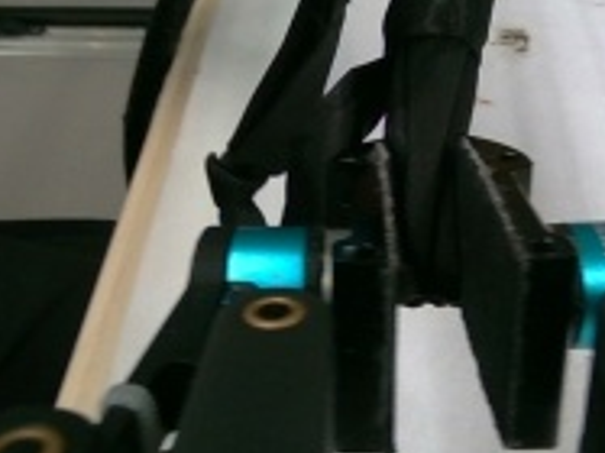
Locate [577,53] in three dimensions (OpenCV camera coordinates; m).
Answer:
(0.147, -0.092, 0.359)

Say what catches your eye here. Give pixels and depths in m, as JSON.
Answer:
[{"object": "strap", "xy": [438, 30], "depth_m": 0.102}]

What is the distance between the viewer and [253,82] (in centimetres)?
36.3

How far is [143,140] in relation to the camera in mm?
381

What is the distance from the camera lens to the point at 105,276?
0.966 feet

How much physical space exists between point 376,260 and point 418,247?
18mm

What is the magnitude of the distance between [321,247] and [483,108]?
0.875 feet

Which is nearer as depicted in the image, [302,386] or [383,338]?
[302,386]

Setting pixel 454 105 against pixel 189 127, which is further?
pixel 189 127

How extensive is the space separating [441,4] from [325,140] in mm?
32

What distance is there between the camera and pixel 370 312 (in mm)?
81

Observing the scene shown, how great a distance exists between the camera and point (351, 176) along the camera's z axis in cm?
10.4

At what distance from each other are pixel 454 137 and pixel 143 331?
198 mm

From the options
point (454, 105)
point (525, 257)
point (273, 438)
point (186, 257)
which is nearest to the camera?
point (273, 438)

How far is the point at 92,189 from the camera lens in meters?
1.145

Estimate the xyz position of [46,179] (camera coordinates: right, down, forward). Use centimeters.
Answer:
(-41.2, -7.8, 116.4)

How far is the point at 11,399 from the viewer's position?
0.391 meters

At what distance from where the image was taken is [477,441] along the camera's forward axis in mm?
235
